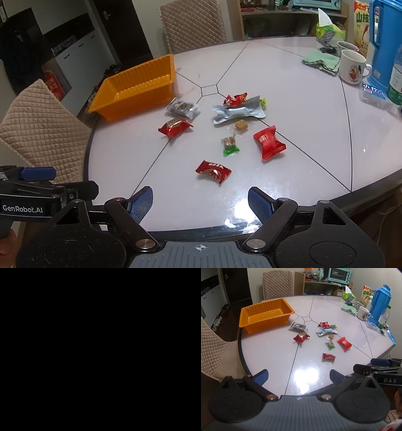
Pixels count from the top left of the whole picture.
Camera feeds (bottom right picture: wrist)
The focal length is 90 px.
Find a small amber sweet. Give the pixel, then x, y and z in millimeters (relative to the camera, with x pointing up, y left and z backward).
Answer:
(331, 336), at (50, -150, -418)

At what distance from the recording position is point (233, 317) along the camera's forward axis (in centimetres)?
181.1

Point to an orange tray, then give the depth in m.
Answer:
(266,314), 0.529 m

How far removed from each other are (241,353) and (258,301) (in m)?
1.398

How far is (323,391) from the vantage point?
10.90 inches

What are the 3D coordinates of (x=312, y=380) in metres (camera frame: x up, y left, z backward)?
(-0.113, -0.048, -0.301)

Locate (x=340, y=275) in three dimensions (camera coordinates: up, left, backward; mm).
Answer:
(1180, -673, -1089)

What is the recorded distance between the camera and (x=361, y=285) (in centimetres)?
97.1

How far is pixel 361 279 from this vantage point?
910 millimetres

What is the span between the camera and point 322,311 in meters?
0.588

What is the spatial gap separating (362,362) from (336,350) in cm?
14.1

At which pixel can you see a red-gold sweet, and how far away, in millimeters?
(301,337), 374 millimeters

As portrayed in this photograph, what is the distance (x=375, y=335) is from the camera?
48.4cm

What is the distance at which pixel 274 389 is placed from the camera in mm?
274

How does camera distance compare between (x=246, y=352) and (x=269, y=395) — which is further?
(x=246, y=352)

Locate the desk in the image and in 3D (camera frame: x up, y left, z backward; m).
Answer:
(271, 358), at (-0.042, 0.105, -0.346)

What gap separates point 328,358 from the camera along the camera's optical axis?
34.5 centimetres

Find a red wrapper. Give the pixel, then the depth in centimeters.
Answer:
(323, 324), 45.8 centimeters

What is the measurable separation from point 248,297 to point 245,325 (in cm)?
292.2

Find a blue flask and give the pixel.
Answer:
[380, 300]

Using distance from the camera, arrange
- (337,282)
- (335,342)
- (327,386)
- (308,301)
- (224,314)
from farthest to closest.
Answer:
1. (224,314)
2. (337,282)
3. (308,301)
4. (335,342)
5. (327,386)

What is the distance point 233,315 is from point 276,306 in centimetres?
212.2

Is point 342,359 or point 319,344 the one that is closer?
point 342,359
